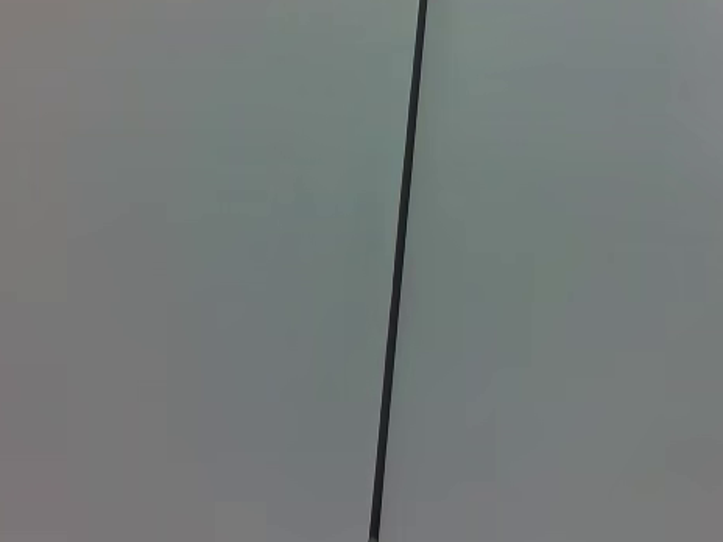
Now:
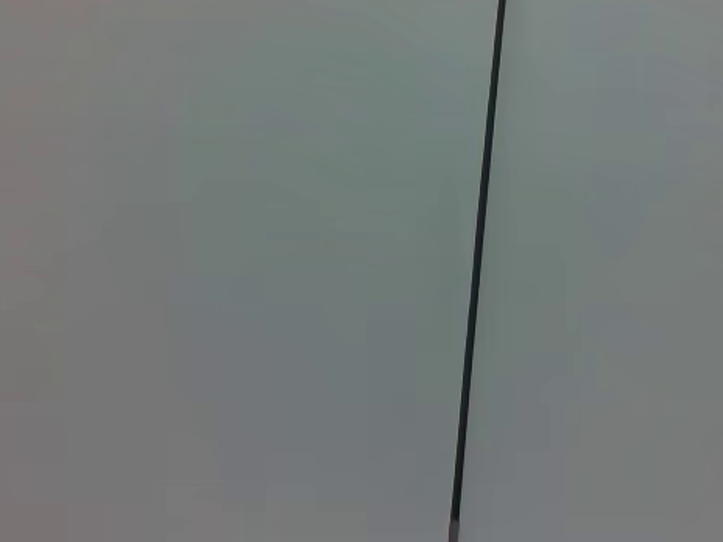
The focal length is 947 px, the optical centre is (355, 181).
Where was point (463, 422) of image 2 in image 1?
[383, 430]
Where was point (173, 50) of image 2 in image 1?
[54, 20]
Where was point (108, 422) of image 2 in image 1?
out of view
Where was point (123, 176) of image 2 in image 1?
out of view
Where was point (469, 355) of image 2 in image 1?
[390, 356]
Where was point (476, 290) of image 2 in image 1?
[397, 285]
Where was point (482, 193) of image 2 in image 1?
[403, 179]
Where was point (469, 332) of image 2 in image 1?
[390, 331]
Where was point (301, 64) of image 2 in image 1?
[201, 37]
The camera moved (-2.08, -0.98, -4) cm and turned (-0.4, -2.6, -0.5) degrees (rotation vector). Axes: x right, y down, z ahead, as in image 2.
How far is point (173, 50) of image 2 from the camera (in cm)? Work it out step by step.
Match in image 1: (54, 20)
Lens distortion: small
With the camera's turn undone = (54, 20) rotated by (0.4, 2.6, 0.5) degrees = (102, 13)
Disparity in x = 102 - 173 = -71 px
Pixels from centre = 102 - 355 = -253 px
Depth = (focal length * move right - pixels from centre * move ahead) / disparity = (947 * (-2.08) - (-253) * (-4)) / (-71) = (-1969.76 - 1012) / (-71) = -2981.76 / (-71) = 42.0 cm
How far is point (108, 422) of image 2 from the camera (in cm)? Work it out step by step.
Match in image 1: out of view, so can't triangulate
Depth by eye ≈ 40.3 cm
